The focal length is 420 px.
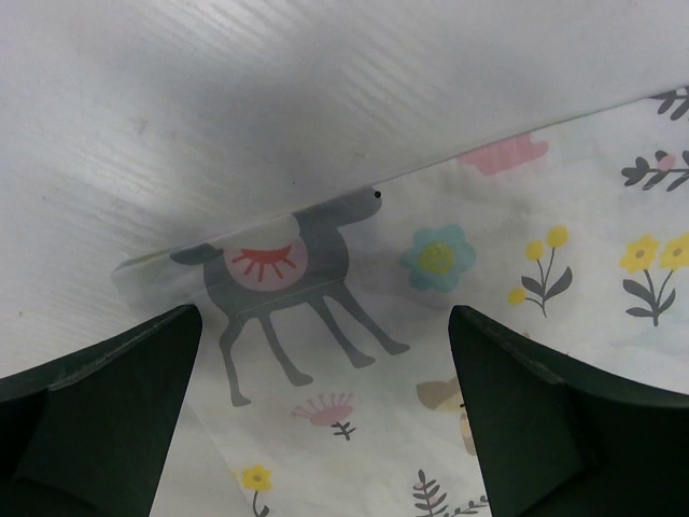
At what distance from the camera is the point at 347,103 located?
0.124 metres

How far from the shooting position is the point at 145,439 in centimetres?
10.8

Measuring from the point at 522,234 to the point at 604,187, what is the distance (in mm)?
31

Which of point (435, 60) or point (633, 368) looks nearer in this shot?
point (435, 60)

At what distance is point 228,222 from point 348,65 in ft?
0.196

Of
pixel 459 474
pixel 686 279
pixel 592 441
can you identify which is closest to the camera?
pixel 592 441

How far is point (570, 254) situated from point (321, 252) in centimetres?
9.0

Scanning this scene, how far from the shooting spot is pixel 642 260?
6.10 inches

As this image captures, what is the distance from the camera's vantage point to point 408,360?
163 mm

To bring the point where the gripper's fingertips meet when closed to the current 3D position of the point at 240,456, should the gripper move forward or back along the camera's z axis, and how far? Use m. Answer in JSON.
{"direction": "forward", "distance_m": 0.026}

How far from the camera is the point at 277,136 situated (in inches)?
4.97

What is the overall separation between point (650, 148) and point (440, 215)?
0.240 feet

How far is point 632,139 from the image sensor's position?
13.7cm

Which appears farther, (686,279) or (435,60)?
(686,279)

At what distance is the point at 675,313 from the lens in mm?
166

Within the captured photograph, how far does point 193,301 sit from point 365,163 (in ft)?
0.245

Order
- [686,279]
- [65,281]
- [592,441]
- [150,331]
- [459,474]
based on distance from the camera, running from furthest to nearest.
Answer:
[459,474] → [686,279] → [65,281] → [150,331] → [592,441]

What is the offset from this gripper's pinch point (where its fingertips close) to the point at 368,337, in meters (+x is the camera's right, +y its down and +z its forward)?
(0.016, 0.010, 0.008)

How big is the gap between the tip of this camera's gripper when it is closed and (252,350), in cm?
3.1

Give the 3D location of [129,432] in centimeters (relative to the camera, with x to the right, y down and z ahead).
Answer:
(-5.1, 4.0, 10.0)

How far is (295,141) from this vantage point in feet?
0.418

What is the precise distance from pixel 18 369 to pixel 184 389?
0.221ft

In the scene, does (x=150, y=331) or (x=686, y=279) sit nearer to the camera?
(x=150, y=331)

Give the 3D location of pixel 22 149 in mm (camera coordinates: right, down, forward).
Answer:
(-92, -34, 121)

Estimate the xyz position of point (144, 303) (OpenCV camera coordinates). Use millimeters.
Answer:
(-67, 13, 144)

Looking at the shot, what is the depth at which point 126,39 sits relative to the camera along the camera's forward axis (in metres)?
0.113

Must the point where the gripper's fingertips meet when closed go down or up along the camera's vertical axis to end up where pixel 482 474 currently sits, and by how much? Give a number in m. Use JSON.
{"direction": "down", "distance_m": 0.041}
